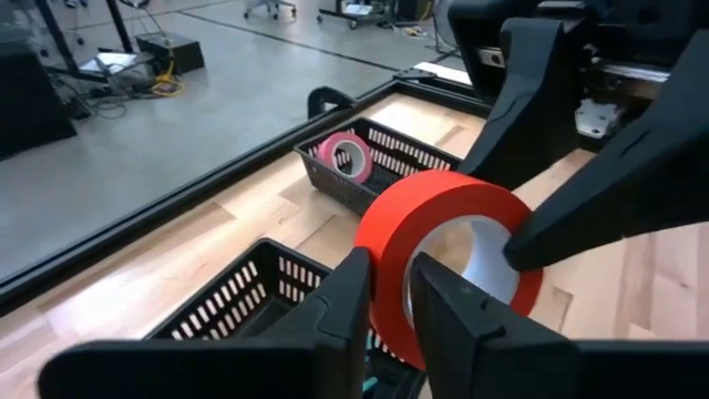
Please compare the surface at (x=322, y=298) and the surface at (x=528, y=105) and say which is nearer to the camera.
The surface at (x=322, y=298) is closer.
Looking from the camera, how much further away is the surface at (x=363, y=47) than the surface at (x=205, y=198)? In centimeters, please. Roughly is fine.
About 336 cm.
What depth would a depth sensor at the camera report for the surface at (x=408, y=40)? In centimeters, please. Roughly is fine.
The camera is 397 cm from the surface at (x=408, y=40).
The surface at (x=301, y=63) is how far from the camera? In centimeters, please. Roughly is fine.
Around 335 cm.
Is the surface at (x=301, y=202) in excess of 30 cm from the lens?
yes
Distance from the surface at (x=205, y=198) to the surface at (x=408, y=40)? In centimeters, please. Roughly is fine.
approx 406 cm
